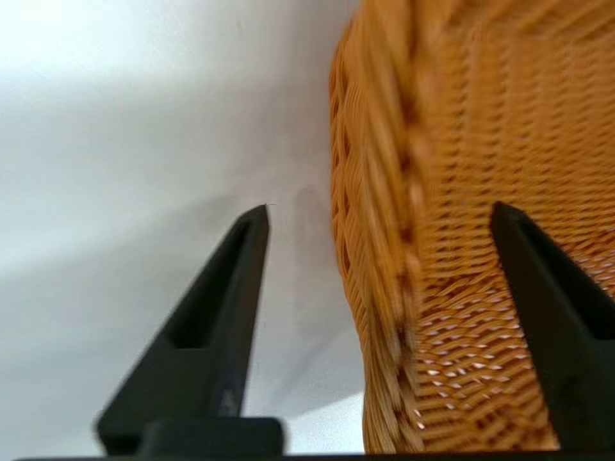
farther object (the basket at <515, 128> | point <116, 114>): the basket at <515, 128>
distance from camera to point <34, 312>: 6.0 in
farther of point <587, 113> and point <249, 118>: point <587, 113>
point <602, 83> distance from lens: 8.8 in
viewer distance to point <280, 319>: 7.7 in
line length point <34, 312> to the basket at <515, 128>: 8.8 in
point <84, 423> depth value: 6.8 in
